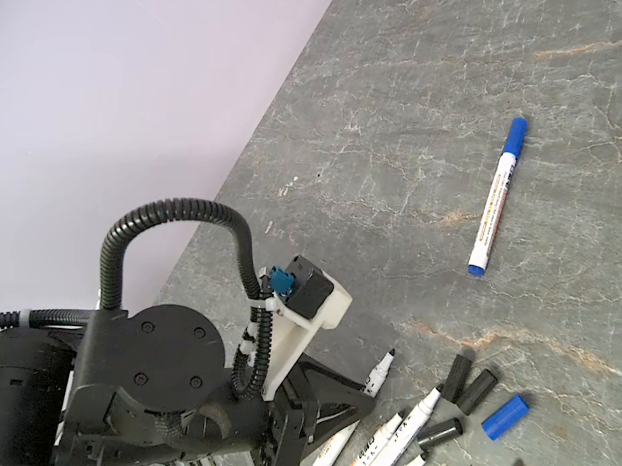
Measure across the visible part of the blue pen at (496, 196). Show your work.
True size ≈ 14.1 cm
Opposite edges: (473, 275), (521, 117)
Size in pixels = √((521 − 473)² + (275 − 117)²) = 165 px
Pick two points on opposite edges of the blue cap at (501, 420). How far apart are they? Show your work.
True size ≈ 3.5 cm
Opposite edges: (486, 434), (524, 401)
Size in pixels = √((524 − 486)² + (434 − 401)²) = 50 px
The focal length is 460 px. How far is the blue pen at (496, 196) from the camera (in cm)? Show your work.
Distance = focal length × true size ÷ size in pixels = 460 × 14.1 ÷ 165 = 39.3 cm
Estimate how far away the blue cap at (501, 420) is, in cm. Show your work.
Distance = focal length × true size ÷ size in pixels = 460 × 3.5 ÷ 50 = 32.2 cm
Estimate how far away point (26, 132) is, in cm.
57.2
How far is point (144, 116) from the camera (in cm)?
64.2
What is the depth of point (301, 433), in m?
0.331
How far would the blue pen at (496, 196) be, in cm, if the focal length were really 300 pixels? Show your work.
Distance = focal length × true size ÷ size in pixels = 300 × 14.1 ÷ 165 = 25.6 cm
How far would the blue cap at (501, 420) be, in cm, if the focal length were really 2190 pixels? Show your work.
Distance = focal length × true size ÷ size in pixels = 2190 × 3.5 ÷ 50 = 153.3 cm
